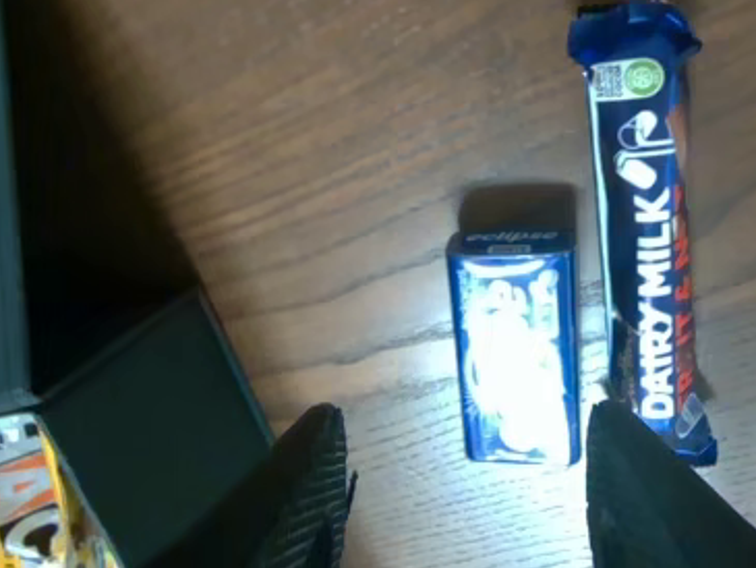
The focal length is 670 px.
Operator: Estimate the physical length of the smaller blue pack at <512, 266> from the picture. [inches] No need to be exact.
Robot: Roughly 3 in.
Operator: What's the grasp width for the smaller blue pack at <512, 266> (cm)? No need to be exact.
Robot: Something like 4 cm.
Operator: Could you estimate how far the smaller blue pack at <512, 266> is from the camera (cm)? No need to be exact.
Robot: 20 cm from the camera.
